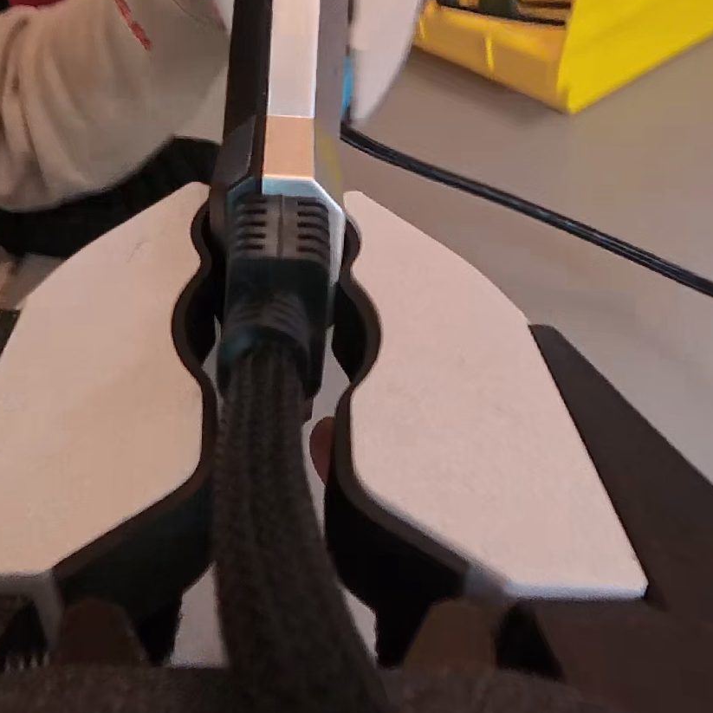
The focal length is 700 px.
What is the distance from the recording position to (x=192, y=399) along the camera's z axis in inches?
3.20

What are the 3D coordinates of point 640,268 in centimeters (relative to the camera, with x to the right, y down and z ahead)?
(14.1, -4.9, 37.0)

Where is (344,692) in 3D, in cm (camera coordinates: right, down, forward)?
(-0.2, 2.4, 5.6)

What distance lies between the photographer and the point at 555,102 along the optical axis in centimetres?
45.5

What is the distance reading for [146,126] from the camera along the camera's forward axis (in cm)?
40.7

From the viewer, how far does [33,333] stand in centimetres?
8.7

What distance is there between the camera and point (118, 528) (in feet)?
0.223

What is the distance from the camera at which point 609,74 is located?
45.3 cm

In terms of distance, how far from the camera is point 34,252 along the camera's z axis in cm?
46.5

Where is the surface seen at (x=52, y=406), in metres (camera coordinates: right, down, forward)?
(-0.035, 0.005, 0.078)

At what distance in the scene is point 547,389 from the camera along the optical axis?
8.9cm

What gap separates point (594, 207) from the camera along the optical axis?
403 mm
